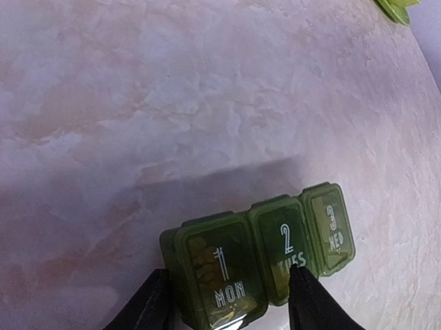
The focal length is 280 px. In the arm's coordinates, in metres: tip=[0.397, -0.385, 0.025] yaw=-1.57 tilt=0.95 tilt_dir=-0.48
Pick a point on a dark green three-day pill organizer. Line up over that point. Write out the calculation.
Dark green three-day pill organizer: at (262, 256)
Spot straight below the gripper: (230, 280)
Gap right in the image ≈ 0.009 m
Gap up in the image ≈ 0.009 m
Image right, in the arm's axes = (cos(yaw), sin(yaw)) = (cos(-1.57), sin(-1.57)) = (0.001, -1.000)
Image up, in the arm's axes = (-sin(yaw), cos(yaw)) = (1.000, 0.001)
Move = gap right * image right + gap up * image up = 0.009 * (0.001, -1.000) + 0.009 * (1.000, 0.001) = (0.009, -0.009) m
Goal = tip + move = (0.397, -0.385) + (0.009, -0.009) = (0.406, -0.394) m
Length of the move = sqrt(0.009^2 + (-0.009)^2) = 0.013 m
Lined up to begin with (within 0.02 m)? 0.013 < 0.02, so yes
